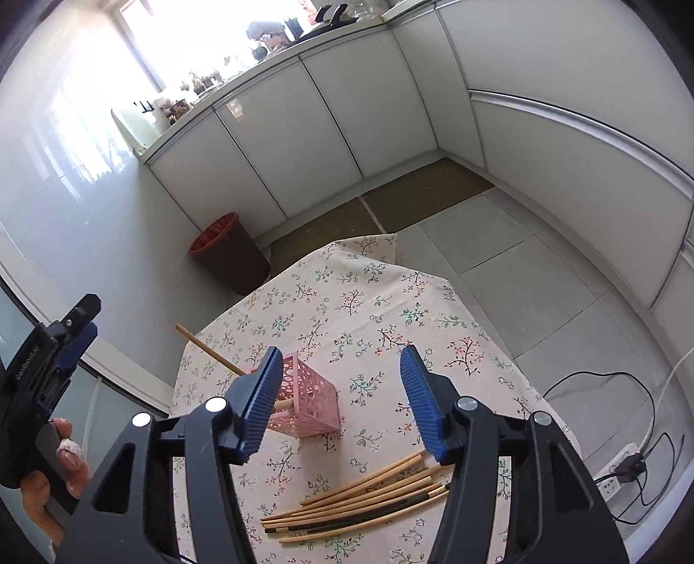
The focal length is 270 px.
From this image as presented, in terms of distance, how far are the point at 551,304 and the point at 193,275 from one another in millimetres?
1222

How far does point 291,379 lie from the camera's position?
0.28 meters

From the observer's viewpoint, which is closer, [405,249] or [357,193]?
[405,249]

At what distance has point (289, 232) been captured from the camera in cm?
127.7

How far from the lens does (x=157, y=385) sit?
48.6cm

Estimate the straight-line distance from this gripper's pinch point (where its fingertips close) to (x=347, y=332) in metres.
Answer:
0.28

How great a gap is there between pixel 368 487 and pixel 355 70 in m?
1.23

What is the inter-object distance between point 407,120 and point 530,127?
651 mm

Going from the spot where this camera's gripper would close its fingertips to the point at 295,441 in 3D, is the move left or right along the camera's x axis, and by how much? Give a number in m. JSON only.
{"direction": "left", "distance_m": 0.066}

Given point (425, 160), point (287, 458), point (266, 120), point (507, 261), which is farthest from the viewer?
point (425, 160)

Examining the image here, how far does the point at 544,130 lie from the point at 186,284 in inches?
49.00

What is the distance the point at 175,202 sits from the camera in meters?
1.01

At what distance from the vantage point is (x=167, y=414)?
0.47m

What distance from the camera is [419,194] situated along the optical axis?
1.04 meters

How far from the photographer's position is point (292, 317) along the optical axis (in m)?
0.48

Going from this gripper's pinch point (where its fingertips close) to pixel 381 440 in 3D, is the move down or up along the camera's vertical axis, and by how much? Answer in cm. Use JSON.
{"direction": "down", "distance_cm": 14.4}

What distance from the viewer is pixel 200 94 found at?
1.11 meters

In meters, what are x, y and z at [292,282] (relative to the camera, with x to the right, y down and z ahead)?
(-0.102, -0.008, 0.537)

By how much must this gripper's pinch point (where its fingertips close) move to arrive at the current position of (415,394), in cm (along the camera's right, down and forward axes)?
(2.7, 0.4, -3.6)

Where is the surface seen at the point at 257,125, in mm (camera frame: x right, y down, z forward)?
(-341, -648, 895)

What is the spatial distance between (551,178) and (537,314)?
354 mm

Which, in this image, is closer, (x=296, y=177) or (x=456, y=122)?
(x=456, y=122)

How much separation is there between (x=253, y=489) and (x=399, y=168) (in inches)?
50.18

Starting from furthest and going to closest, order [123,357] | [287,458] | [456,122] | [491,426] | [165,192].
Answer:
[165,192]
[456,122]
[123,357]
[287,458]
[491,426]

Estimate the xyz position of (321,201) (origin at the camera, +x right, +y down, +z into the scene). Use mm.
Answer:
(-97, -394, 1197)

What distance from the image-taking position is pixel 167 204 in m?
0.95
